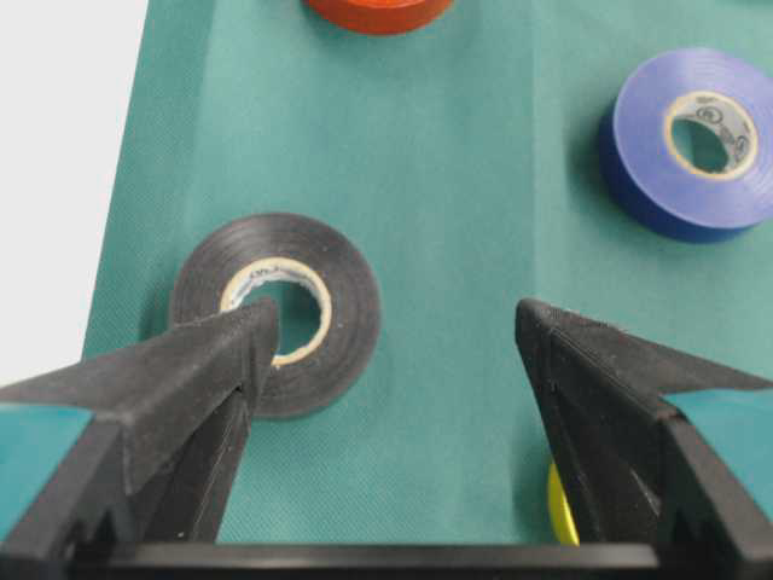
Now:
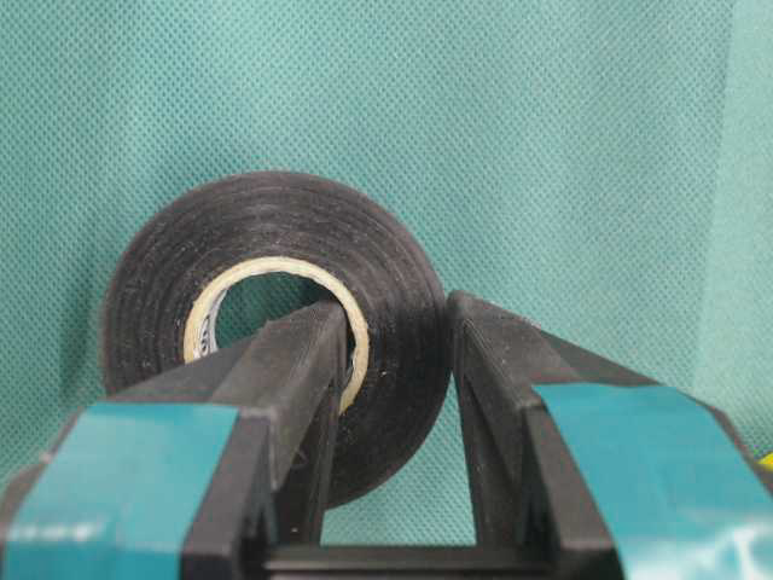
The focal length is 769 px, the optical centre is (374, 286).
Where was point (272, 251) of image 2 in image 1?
[274, 246]
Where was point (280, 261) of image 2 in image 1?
[279, 251]
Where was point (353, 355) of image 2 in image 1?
[323, 306]
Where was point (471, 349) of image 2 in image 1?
on the gripper
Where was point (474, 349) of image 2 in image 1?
on the gripper
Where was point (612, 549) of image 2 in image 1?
on the gripper
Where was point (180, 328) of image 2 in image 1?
[219, 289]
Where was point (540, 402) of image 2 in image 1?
on the gripper
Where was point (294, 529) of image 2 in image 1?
on the gripper
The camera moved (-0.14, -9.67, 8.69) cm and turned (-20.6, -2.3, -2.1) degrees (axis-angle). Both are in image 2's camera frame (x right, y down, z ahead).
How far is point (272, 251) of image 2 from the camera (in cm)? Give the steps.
Same point in image 1: (274, 246)
Lens distortion: small
Without the rotation = (274, 246) rotated by (20.6, 2.3, 2.1) degrees = (305, -52)
Shift in y = -52 - 251 = -303 px
Pixels from centre = -52 - 286 = -338 px
Depth = (focal length × move down - pixels from centre × move ahead) / shift = (769 × (-9.67) - (-338) × 8.69) / (-303) = (-7436.23 - (-2937.22)) / (-303) = -4499.01 / (-303) = 14.8 cm
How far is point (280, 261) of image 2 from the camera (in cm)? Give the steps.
Same point in image 1: (279, 251)
Lens distortion: small
Without the rotation = (279, 251) rotated by (20.6, 2.3, 2.1) degrees = (310, -46)
Shift in y = -46 - 261 = -307 px
Pixels from centre = -46 - 286 = -332 px
Depth = (focal length × move down - pixels from centre × move ahead) / shift = (769 × (-9.67) - (-332) × 8.69) / (-307) = (-7436.23 - (-2885.08)) / (-307) = -4551.15 / (-307) = 14.8 cm
